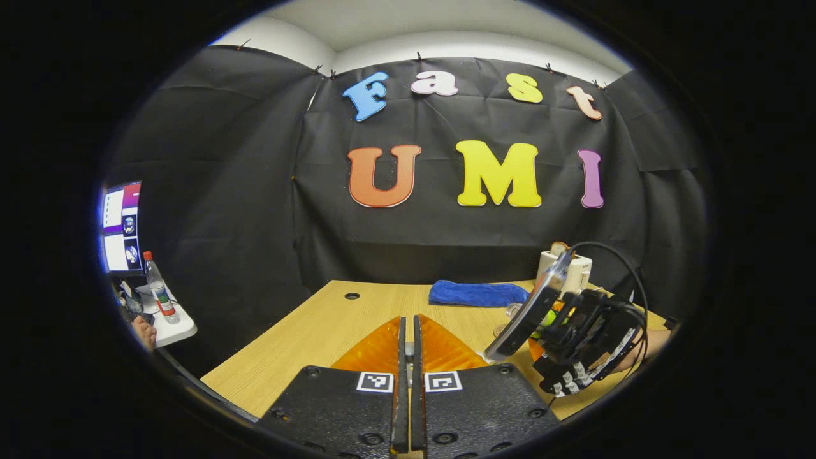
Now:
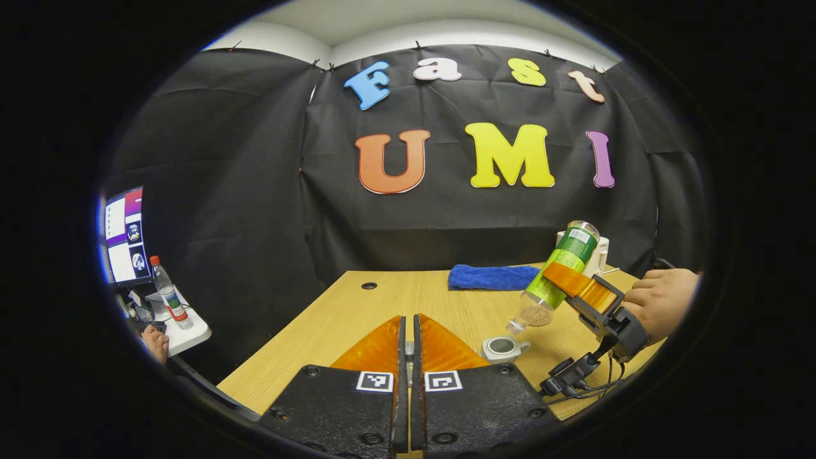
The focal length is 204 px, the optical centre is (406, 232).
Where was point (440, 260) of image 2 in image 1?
[422, 275]
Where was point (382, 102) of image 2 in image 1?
[377, 114]
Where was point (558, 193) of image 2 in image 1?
[544, 213]
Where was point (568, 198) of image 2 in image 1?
[554, 218]
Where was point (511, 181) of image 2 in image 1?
[498, 200]
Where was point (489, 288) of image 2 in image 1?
[469, 304]
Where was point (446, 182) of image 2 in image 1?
[433, 198]
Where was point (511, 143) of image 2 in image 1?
[500, 161]
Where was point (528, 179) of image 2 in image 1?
[515, 198]
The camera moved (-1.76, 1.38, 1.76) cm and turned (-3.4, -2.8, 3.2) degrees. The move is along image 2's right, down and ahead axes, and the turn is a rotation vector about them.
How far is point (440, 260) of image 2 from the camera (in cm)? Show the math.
Same point in image 1: (422, 275)
Lens distortion: small
With the camera's turn undone = (422, 275) rotated by (3.4, 2.8, -3.2) degrees = (434, 261)
Shift in x = 434 − 440 = -6 px, too small to triangulate
Depth ≈ 73.9 cm
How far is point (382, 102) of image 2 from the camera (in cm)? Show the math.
Same point in image 1: (377, 114)
Lens distortion: too large to triangulate
Depth ≈ 75.3 cm
